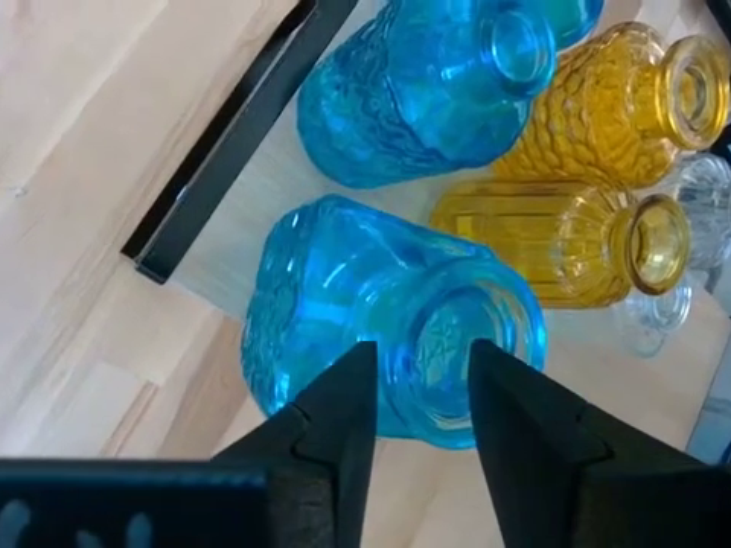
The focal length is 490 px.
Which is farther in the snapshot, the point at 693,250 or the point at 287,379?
the point at 693,250

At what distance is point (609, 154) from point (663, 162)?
23mm

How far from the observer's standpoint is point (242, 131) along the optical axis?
0.609 ft

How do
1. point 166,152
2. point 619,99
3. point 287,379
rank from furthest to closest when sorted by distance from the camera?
1. point 166,152
2. point 619,99
3. point 287,379

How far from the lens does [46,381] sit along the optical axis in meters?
0.31

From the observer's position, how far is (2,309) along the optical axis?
30.1 cm

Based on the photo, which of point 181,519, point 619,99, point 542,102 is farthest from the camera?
point 542,102

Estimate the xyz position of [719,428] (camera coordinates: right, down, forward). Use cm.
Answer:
(27.4, 11.9, 36.7)

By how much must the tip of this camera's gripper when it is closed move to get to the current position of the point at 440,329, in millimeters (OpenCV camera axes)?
(4, -6, 11)

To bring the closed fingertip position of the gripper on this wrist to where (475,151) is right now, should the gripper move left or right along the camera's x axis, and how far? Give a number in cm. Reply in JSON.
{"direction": "right", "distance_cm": 2.4}

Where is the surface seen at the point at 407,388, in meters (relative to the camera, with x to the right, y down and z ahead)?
(0.010, 0.027, 0.117)

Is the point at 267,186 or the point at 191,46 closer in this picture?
the point at 267,186

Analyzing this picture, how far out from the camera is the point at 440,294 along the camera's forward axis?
0.12 m

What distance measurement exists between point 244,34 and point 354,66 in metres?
0.22

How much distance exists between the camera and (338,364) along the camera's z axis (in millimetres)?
89

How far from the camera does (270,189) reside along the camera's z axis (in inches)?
8.66

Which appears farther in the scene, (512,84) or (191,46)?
(191,46)

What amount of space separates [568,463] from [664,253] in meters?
0.15

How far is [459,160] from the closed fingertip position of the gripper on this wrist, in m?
0.09

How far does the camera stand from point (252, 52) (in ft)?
1.17

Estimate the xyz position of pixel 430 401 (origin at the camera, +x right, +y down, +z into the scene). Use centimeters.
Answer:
(1.6, 3.0, 11.7)

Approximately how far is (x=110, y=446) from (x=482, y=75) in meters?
0.33

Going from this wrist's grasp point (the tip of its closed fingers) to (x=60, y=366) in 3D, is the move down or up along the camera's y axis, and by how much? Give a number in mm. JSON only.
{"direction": "down", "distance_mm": 38}

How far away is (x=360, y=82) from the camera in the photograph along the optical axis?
0.550 ft

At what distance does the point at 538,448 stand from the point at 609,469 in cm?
1.5

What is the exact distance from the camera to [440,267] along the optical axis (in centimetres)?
12.5

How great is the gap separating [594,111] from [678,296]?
97mm
